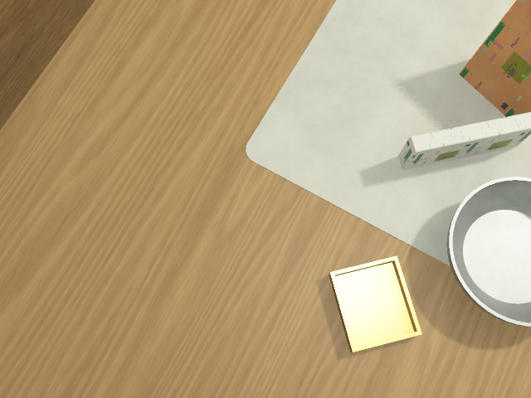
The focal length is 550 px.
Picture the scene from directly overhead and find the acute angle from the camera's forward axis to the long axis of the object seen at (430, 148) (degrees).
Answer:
77 deg
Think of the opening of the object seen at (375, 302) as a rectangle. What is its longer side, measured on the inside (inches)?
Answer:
2.8 inches
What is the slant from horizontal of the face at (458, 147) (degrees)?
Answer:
89 deg
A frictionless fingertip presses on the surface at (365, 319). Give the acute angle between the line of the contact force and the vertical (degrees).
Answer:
0 deg
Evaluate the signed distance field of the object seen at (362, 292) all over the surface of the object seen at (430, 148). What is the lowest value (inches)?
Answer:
3.8 inches
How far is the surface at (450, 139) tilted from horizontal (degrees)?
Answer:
1 deg
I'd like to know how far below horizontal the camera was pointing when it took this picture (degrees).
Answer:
73 deg
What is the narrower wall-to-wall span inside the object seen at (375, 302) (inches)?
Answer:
2.5 inches
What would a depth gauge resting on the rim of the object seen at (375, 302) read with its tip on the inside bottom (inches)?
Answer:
0.4 inches
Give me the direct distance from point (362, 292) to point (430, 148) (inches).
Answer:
6.2 inches
